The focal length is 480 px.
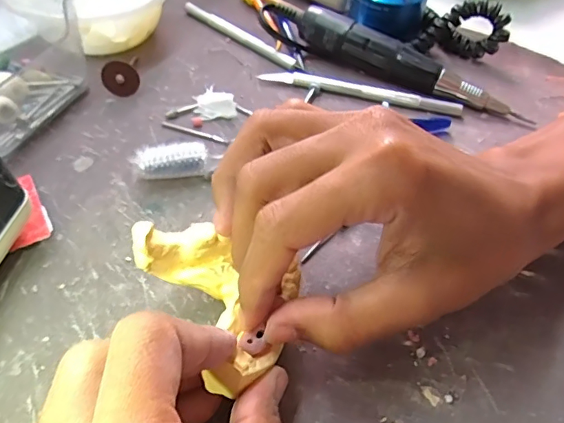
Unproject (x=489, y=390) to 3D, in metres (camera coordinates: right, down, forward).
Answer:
(0.088, 0.076, 0.195)

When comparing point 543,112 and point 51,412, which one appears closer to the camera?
point 51,412

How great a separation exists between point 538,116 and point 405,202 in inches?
8.61

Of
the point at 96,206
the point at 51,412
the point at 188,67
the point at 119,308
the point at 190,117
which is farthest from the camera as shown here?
the point at 188,67

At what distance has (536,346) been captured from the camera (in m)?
0.208

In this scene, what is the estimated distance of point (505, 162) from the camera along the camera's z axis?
21.2 centimetres

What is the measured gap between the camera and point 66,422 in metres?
0.127

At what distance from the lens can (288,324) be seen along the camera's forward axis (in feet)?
0.567

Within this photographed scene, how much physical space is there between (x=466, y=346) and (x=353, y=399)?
2.25 inches

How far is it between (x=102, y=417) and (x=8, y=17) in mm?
287

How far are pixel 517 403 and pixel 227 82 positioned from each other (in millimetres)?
255

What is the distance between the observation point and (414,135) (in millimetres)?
169

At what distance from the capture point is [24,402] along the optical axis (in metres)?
0.193

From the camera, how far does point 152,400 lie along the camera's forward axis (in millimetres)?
118

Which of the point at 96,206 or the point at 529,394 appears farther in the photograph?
the point at 96,206

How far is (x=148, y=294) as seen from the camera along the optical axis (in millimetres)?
223

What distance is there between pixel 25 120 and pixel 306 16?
0.634ft

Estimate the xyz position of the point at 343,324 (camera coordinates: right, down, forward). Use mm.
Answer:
(22, 40, 168)

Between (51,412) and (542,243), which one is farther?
(542,243)

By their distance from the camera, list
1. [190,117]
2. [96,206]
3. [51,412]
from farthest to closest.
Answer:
[190,117] > [96,206] > [51,412]

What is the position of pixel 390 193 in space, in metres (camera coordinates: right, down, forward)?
(0.036, -0.006, 0.154)

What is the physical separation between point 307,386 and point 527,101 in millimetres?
257

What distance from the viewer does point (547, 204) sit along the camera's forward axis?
7.65 inches
